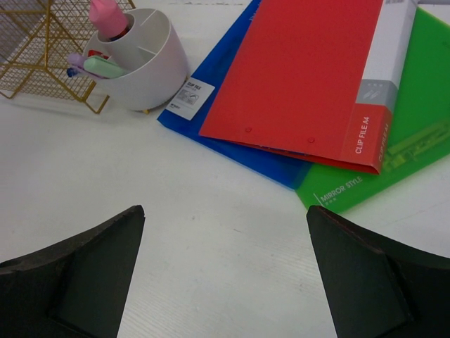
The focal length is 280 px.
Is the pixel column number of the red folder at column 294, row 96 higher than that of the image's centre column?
yes
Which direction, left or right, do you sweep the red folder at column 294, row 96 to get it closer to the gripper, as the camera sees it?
left
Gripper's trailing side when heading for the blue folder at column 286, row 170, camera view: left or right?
left
